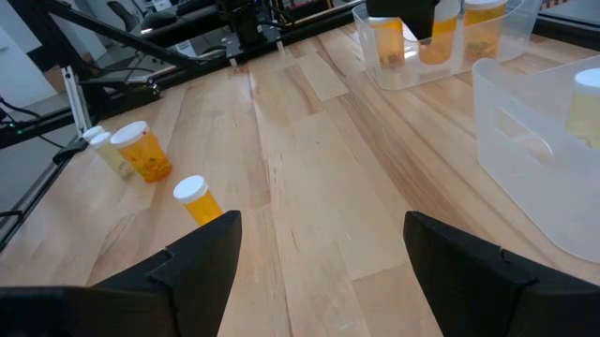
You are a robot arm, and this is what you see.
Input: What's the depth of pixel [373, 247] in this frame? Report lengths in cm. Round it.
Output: 22cm
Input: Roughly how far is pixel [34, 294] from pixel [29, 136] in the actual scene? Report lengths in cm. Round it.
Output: 86cm
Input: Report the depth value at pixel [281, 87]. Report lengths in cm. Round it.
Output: 50cm
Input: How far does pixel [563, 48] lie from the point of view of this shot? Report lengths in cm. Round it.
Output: 35cm
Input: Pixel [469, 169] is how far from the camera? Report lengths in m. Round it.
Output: 0.25m
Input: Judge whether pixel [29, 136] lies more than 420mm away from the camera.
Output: yes
